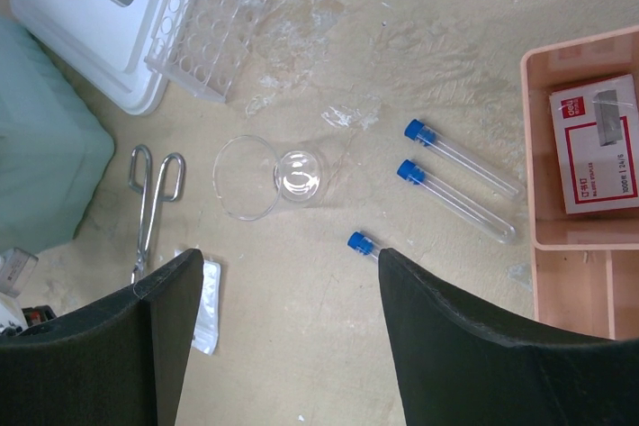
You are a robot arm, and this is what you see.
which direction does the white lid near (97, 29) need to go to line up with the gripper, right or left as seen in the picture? Right.
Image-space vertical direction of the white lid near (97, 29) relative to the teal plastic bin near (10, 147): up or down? Up.
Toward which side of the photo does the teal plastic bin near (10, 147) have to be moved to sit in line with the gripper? Right.
